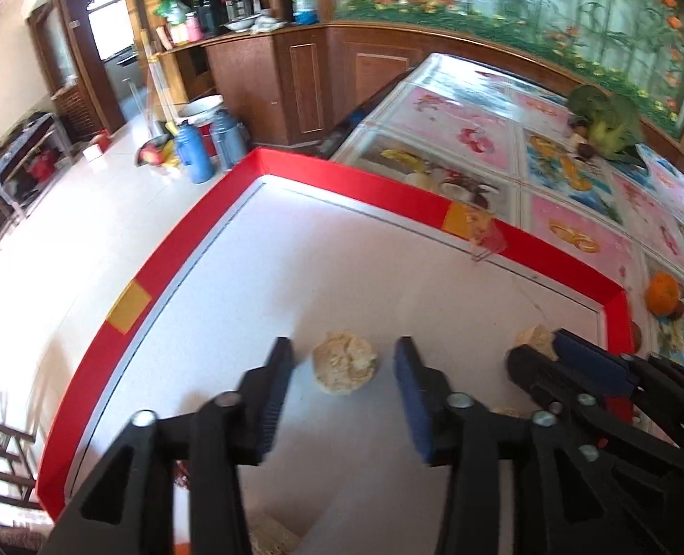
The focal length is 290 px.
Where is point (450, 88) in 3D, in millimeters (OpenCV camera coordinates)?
(142, -246, 304)

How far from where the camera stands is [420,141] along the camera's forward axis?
8.80 inches

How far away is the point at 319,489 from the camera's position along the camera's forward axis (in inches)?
3.63

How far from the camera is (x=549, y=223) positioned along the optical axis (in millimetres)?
179

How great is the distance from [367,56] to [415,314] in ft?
4.034

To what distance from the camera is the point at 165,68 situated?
3.720ft

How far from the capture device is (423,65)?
351 mm

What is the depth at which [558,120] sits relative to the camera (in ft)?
0.945

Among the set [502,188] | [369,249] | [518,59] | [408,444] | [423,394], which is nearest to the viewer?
[423,394]

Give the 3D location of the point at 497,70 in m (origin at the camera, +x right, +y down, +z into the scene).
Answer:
(0.292, -0.385, 0.384)

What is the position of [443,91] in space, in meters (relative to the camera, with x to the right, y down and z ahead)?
(0.127, -0.232, 0.295)

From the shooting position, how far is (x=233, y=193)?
15.9 cm

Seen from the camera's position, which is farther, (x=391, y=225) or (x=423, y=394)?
(x=391, y=225)

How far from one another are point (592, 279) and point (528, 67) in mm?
1097

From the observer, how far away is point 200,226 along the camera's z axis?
14.3 centimetres

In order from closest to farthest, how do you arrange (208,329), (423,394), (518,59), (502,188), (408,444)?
(423,394) < (408,444) < (208,329) < (502,188) < (518,59)

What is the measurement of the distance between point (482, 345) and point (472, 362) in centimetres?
1.0

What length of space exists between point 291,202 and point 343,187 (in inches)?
1.32

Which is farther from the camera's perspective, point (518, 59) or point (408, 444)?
point (518, 59)

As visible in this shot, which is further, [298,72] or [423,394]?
[298,72]

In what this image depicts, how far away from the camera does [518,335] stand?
0.128 meters

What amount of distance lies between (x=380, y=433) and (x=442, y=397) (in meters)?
0.042

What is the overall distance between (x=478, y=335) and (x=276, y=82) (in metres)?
1.306
